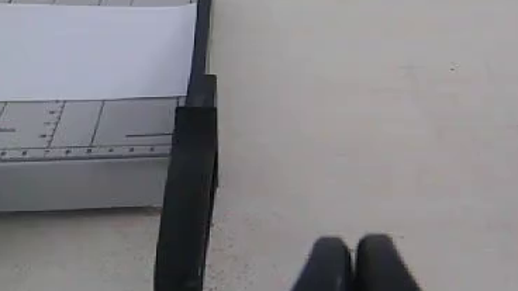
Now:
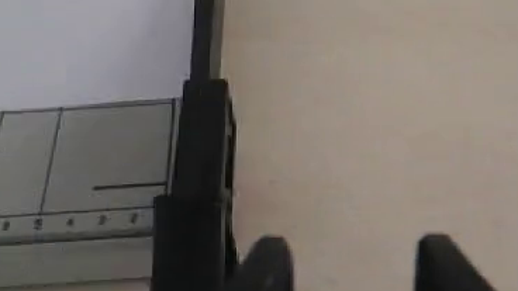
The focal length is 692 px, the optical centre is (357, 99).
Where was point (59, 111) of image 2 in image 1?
[103, 101]
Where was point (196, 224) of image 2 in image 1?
[199, 124]
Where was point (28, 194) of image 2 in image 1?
[82, 138]
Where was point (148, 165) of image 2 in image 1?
[161, 126]
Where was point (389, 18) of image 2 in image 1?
[321, 82]
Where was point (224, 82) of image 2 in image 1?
[214, 78]
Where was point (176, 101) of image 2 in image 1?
[180, 97]
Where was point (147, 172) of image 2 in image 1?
[160, 129]
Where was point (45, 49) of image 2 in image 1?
[93, 72]
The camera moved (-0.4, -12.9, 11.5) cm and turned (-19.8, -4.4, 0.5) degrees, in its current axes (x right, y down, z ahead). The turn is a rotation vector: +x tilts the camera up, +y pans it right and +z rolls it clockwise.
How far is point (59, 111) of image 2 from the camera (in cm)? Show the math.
Match in image 1: (103, 101)
Lens distortion: small
With the camera's turn undone = (103, 101) rotated by (19.8, 4.4, -0.5) degrees = (148, -143)
Parallax in y = -143 − 111 = -254 px
Pixels from centre = -143 − 99 = -242 px
Depth = (focal length × move down − pixels from centre × move ahead) / parallax = (692 × (-12.9) − (-242) × 11.5) / (-254) = (-8926.8 − (-2783)) / (-254) = -6143.8 / (-254) = 24.2 cm
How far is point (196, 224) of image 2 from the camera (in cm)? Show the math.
Match in image 1: (199, 124)
Lens distortion: small
With the camera's turn undone = (199, 124) rotated by (19.8, 4.4, -0.5) degrees = (247, -120)
Parallax in y = -120 − 224 = -344 px
Pixels from centre = -120 − 99 = -219 px
Depth = (focal length × move down − pixels from centre × move ahead) / parallax = (692 × (-12.9) − (-219) × 11.5) / (-344) = (-8926.8 − (-2518.5)) / (-344) = -6408.3 / (-344) = 18.6 cm
